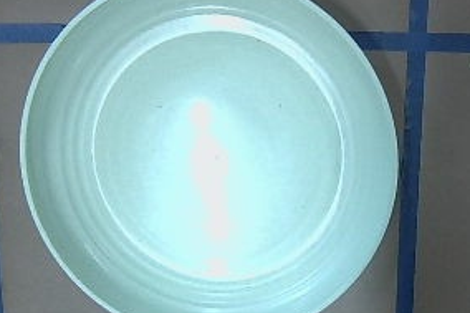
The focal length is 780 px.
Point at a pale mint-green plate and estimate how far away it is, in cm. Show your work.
Pixel: (211, 153)
Edge pixels: (20, 156), (398, 156)
Size in the image = 398 - 20 = 378 px
True size ≈ 19.7 cm
Depth = focal length · true size / size in the image = 780 · 19.7 / 378 = 40.7 cm
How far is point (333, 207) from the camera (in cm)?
42.1
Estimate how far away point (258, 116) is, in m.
0.416
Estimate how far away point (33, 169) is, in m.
0.408
